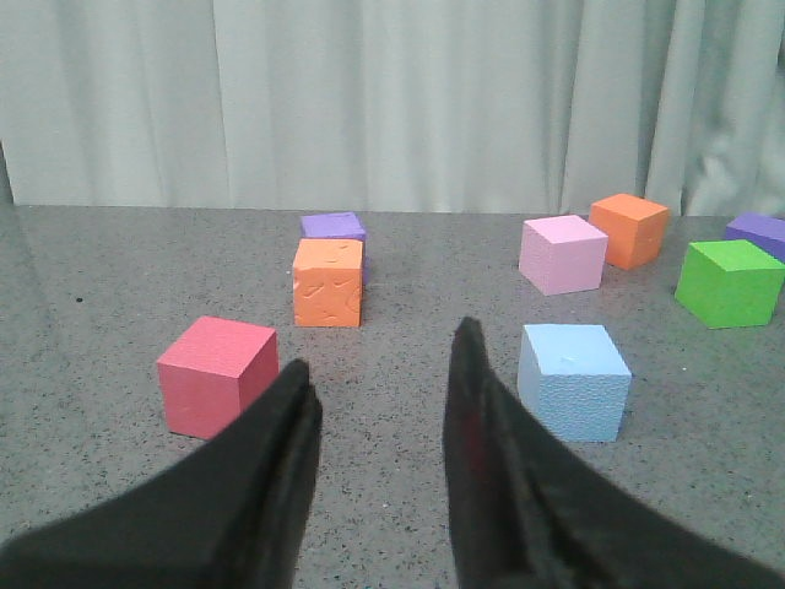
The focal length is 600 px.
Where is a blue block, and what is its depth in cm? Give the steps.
Location: (573, 374)
Edges: (572, 441), (576, 326)
Size in pixels = √((576 - 572)² + (441 - 326)²) = 115 px
Physical size ≈ 8.3 cm
Depth = focal length × physical size / size in pixels = 600 × 8.3 / 115 = 43.3 cm
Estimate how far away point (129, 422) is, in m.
0.440
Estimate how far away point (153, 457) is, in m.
0.409
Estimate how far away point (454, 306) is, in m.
0.595
